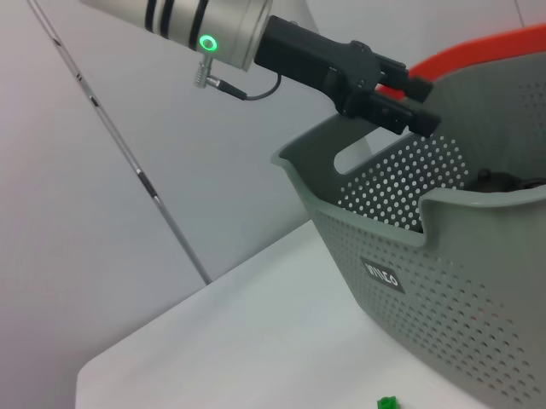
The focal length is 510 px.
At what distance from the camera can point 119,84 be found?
0.72 metres

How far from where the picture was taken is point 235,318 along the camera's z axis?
0.68 metres

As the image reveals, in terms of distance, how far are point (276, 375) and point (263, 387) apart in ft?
0.06

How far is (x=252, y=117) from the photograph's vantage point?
31.16 inches

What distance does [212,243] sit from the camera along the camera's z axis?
0.82m

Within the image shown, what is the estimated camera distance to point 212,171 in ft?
2.60

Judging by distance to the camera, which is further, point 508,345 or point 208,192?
point 208,192

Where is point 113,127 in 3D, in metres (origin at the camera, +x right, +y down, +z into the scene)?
(-0.233, -0.113, 0.736)

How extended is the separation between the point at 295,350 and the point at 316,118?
0.40 metres

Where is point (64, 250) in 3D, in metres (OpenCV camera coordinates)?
(-0.312, 0.065, 0.760)

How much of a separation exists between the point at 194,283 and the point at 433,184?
1.357 ft

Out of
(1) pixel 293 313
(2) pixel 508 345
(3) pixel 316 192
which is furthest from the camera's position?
(1) pixel 293 313

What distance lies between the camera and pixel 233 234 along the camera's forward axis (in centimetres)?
82.8

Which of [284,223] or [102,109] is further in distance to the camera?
[284,223]

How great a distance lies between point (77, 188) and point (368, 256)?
1.618 feet

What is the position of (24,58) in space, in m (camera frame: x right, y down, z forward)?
(-0.332, -0.194, 0.682)

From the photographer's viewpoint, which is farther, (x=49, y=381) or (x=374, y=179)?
(x=49, y=381)

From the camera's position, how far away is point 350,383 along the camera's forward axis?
18.54 inches

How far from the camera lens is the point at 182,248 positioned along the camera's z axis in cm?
80.9

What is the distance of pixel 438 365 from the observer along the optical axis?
414 millimetres

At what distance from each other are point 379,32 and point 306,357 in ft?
1.41

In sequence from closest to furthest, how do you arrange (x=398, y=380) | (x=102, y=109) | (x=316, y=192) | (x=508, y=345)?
1. (x=508, y=345)
2. (x=398, y=380)
3. (x=316, y=192)
4. (x=102, y=109)

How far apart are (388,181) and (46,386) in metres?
0.61
